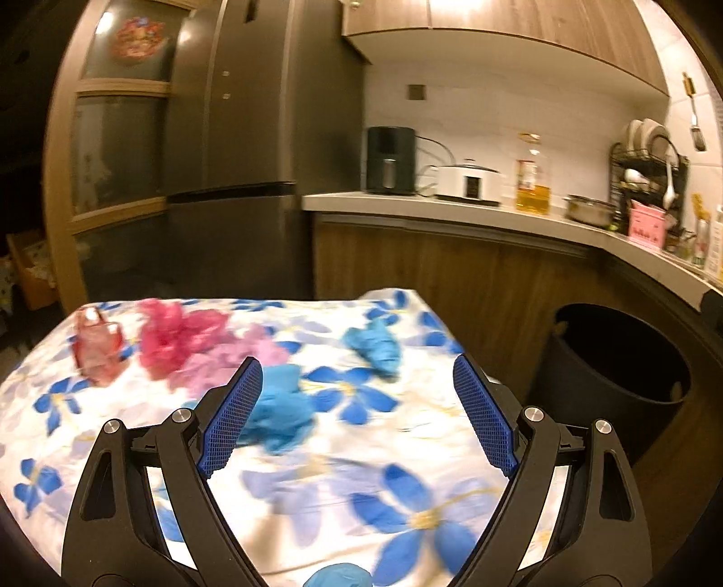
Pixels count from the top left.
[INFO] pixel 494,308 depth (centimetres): 78.8
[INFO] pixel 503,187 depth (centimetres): 111.1
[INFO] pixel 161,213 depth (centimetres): 103.4
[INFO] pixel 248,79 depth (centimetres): 66.1
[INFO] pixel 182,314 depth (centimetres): 25.0
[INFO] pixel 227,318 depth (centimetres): 31.0
